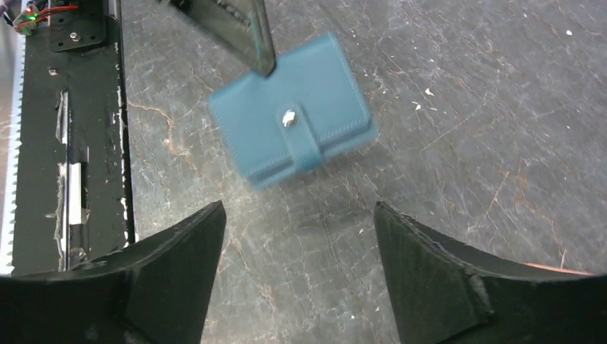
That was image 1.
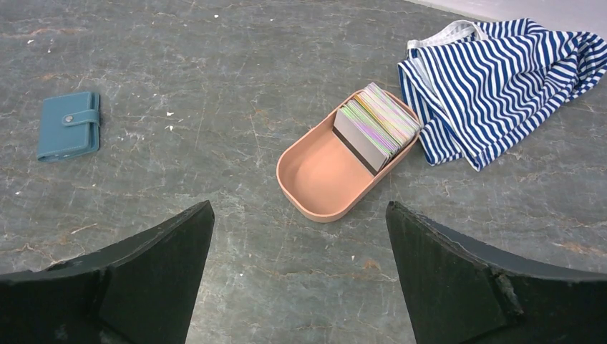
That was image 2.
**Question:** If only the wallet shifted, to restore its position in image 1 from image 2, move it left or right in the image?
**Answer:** right

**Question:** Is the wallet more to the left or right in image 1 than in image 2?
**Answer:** right

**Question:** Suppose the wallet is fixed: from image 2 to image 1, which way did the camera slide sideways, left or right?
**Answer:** left

